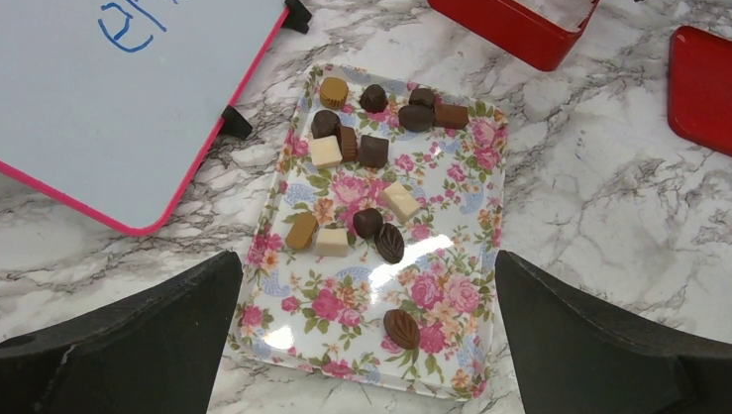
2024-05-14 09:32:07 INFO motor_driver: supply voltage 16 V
Input: how far away is the desk at (608,221) from the camera in this shot
Measure in cm. Number only.
Output: 43.2
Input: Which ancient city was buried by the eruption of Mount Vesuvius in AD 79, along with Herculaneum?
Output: Pompeii was buried by that eruption along with Herculaneum.
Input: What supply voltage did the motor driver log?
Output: The motor driver logged a supply voltage of 16 V.
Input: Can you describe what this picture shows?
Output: Two dark gripper fingers reach over a floral tray of assorted chocolates on a marble-patterned surface, with a pink-edged whiteboard and red containers nearby.
Input: Need the closer of the flowered tray at (439,310) and point (196,354) to the camera.
Output: point (196,354)
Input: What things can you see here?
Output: Chocolates, a floral tray, a whiteboard, red containers, gripper fingers
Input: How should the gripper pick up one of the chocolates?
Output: Close on it gently from the sides, since squeezing too hard could crush or smear it.
